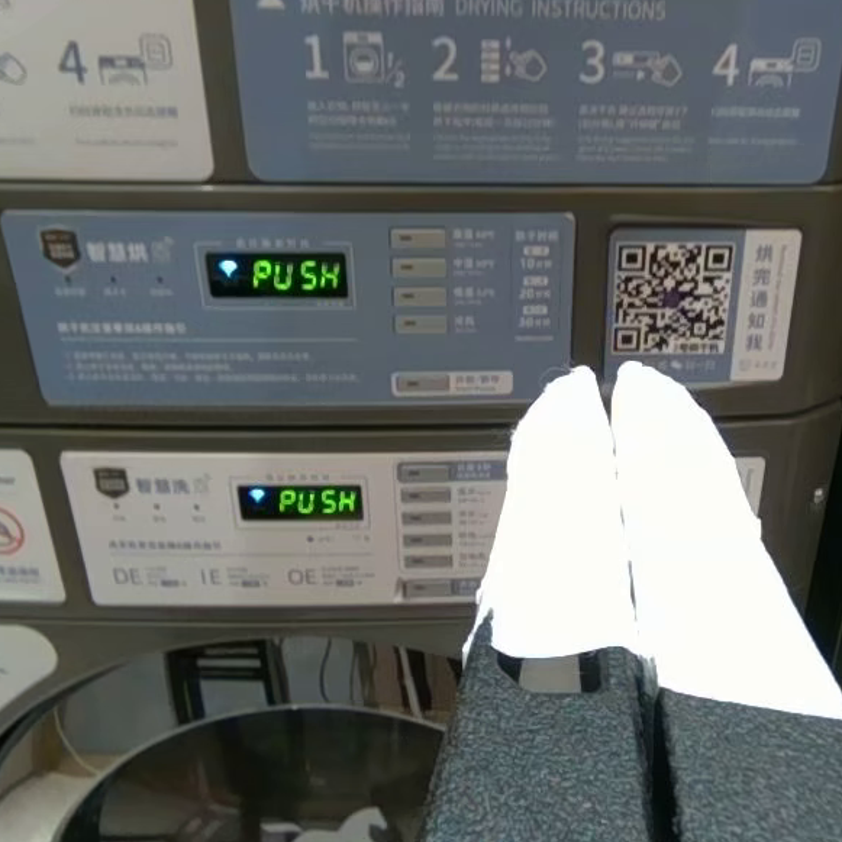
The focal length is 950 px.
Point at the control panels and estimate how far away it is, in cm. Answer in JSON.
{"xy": [294, 297], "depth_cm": 47.9}
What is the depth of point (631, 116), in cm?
45.1
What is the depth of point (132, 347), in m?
0.49
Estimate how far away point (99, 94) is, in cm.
43.2
